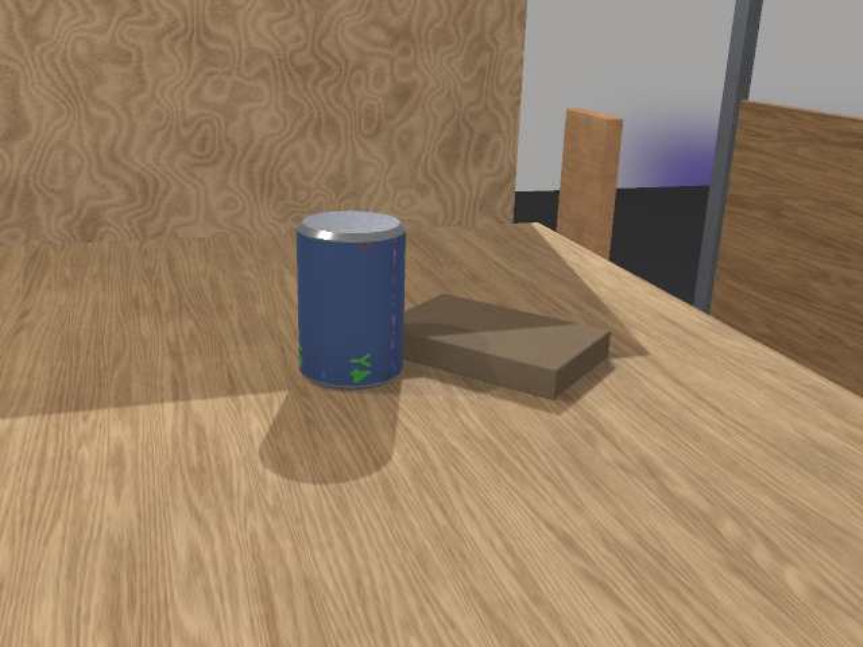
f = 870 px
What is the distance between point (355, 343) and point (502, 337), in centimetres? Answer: 11.8 cm
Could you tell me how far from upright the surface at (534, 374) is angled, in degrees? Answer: 1°
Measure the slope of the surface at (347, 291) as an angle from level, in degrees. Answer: 90°
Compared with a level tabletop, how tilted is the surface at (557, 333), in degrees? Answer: 0°
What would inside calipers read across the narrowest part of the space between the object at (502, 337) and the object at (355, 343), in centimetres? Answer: 0.4 cm
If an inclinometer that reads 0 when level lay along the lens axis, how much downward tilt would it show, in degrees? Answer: 20°
